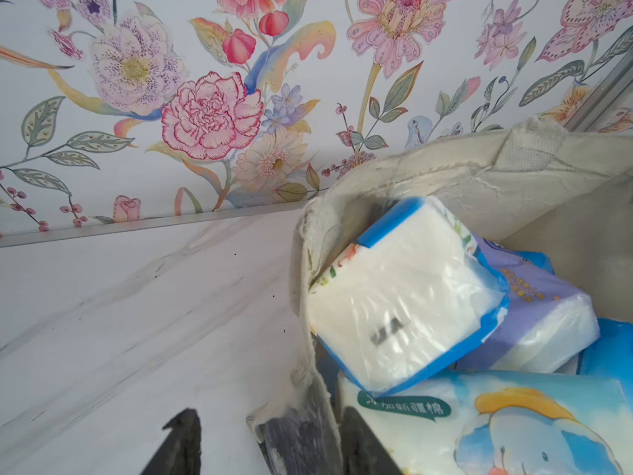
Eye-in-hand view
Distance from camera: which is greater, the canvas bag near 503,175 or the cartoon elephant pack near 545,470?
Answer:
The canvas bag.
need width of the blue-and-white tissue pack near 407,303
Answer:
3.4 in.
What is the depth value of the blue-and-white tissue pack near 407,303?
Answer:
5.7 in.
